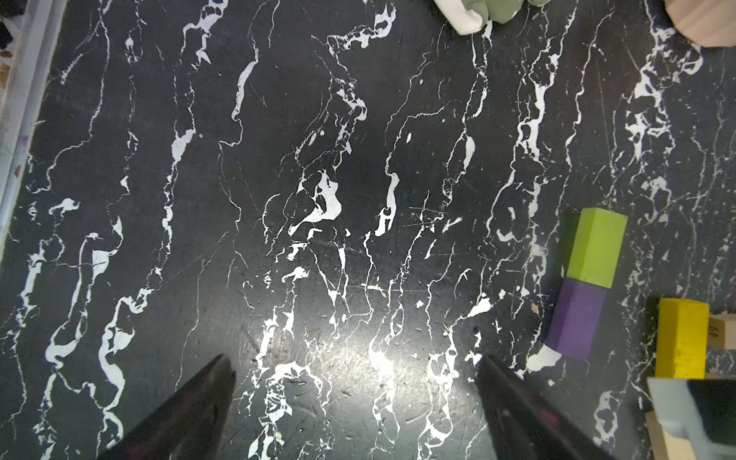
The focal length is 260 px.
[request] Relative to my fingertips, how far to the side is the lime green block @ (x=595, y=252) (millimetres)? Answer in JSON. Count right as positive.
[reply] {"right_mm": 200}
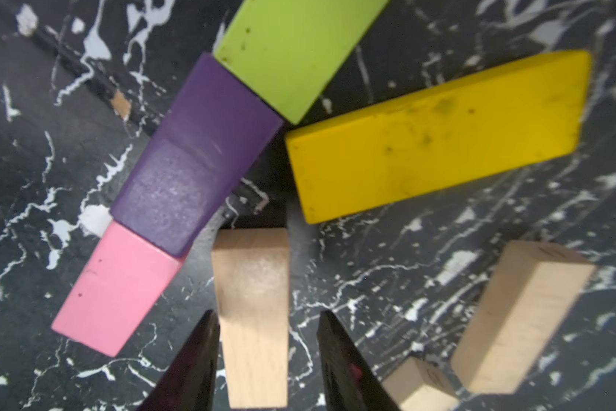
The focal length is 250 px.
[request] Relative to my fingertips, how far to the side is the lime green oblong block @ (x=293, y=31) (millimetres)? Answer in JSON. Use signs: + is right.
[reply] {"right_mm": 5}
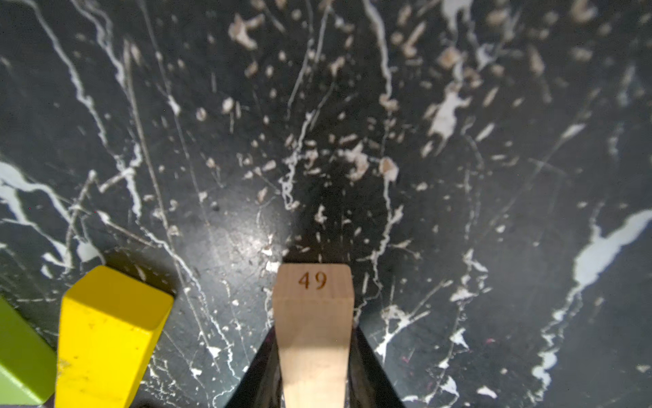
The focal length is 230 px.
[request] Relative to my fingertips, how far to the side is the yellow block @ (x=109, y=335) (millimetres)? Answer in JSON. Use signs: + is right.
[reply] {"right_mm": -74}
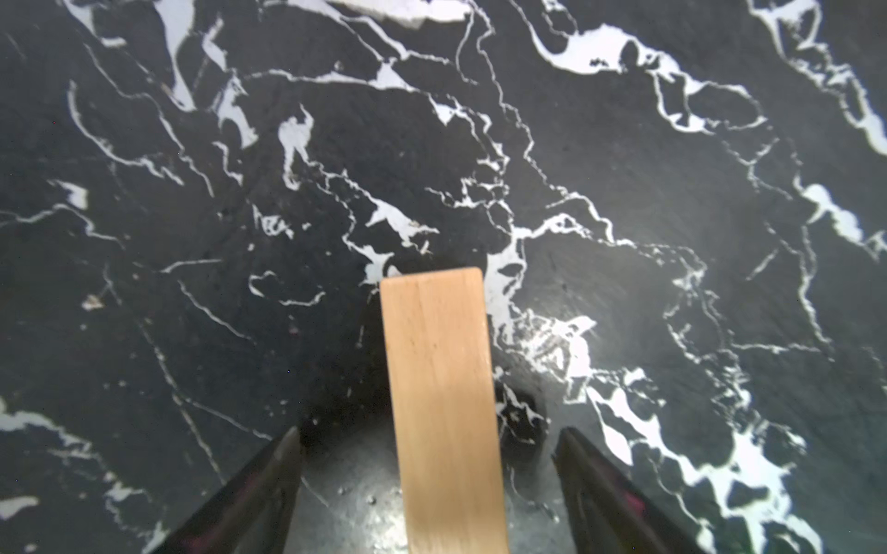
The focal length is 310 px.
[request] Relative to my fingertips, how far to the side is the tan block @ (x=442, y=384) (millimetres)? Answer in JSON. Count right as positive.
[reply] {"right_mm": 2}
